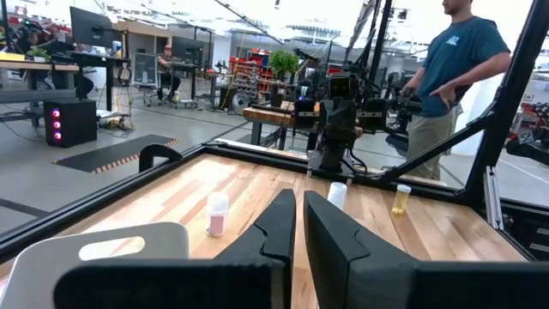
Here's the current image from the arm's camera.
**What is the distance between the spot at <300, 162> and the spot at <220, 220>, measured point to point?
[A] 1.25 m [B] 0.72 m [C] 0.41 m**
[C] 0.41 m

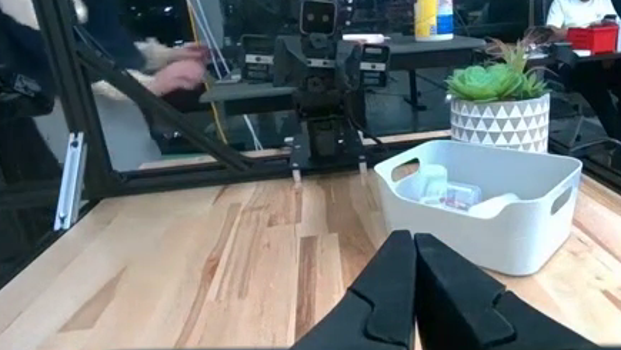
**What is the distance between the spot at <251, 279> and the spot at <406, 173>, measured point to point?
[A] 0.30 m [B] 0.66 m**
[A] 0.30 m

